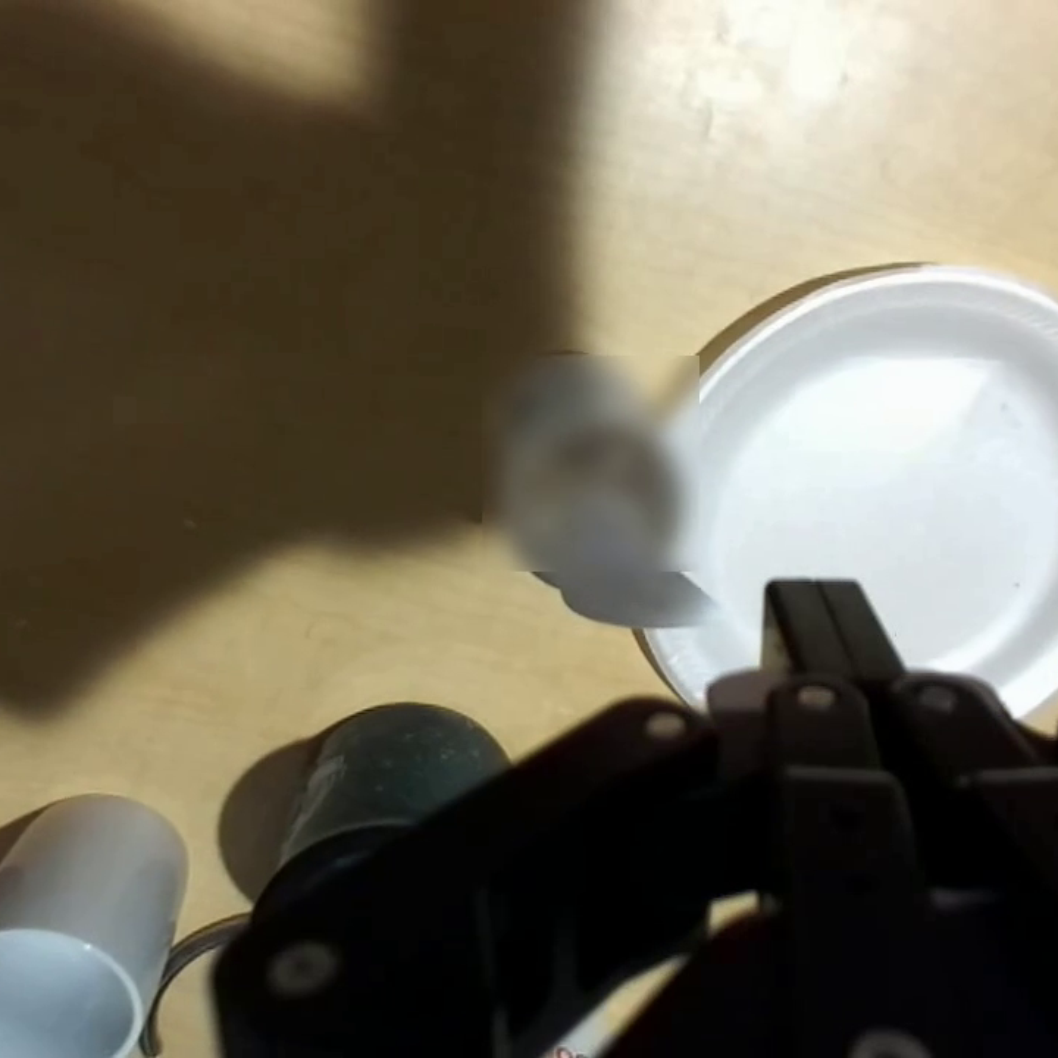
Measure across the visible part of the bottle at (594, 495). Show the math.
Real span ≈ 5.7 cm
Edges: (498, 517), (681, 477)
Span in the image = √((681 - 498)² + (517 - 477)²) = 187 px
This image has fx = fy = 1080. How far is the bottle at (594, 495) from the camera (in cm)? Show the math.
Depth = focal length · real span / span in the image = 1080 · 5.7 / 187 = 32.9 cm
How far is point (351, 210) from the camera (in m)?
0.380
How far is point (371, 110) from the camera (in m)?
0.369
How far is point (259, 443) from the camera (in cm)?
40.7
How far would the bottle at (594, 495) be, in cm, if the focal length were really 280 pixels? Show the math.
Depth = focal length · real span / span in the image = 280 · 5.7 / 187 = 8.5 cm
